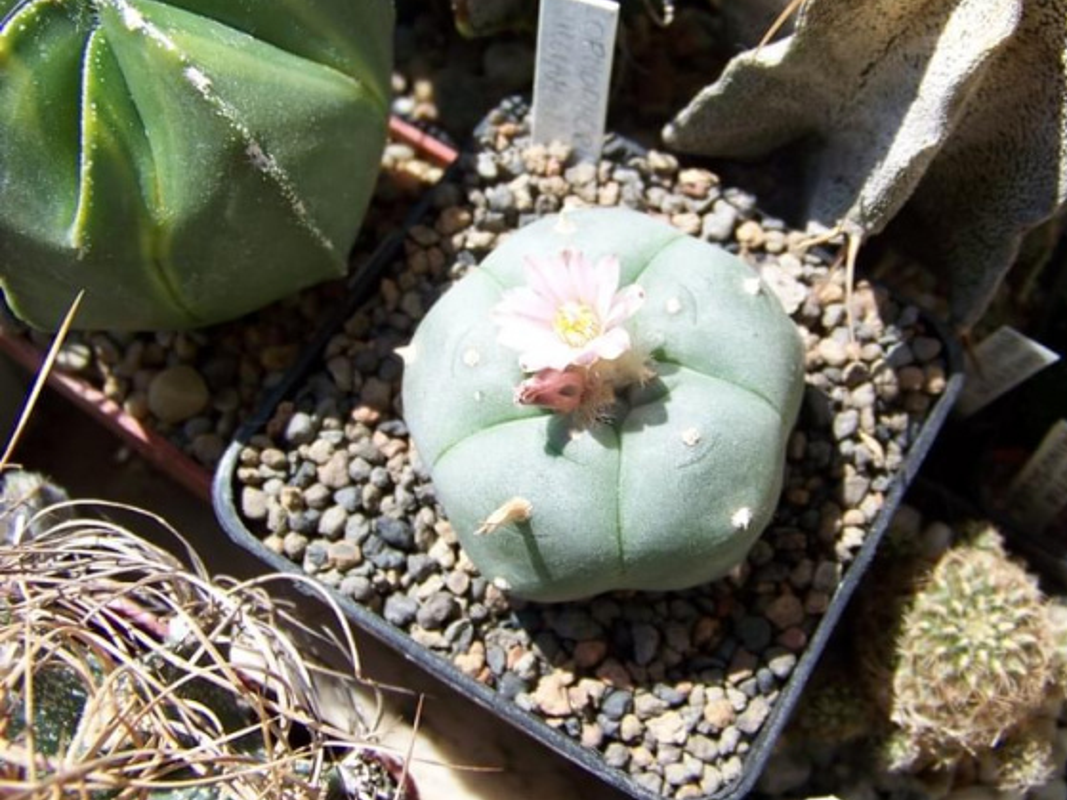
From the viewpoint of this photo, the plastic label tag @ (573, 69) is two hundred seventy-six millimetres away.
Of the pair the point at (926, 212) and the green cactus stem segment @ (651, 438), the one farther out is the point at (926, 212).
The Euclidean distance from the point at (926, 212) to the plastic label tag @ (573, 69) measures fifty-nine millimetres.
The scene depth at the point at (911, 310) is two hundred seventy-nine millimetres.
The point at (251, 466) has a depth from the camera of two hundred seventy-one millimetres.
The scene depth at the point at (180, 16) is two hundred thirty-six millimetres.
Straight-line distance, the green cactus stem segment @ (651, 438) to the point at (180, 16): eighty-one millimetres.
The vector from the point at (911, 310) to the point at (251, 466) has a length of one hundred two millimetres.
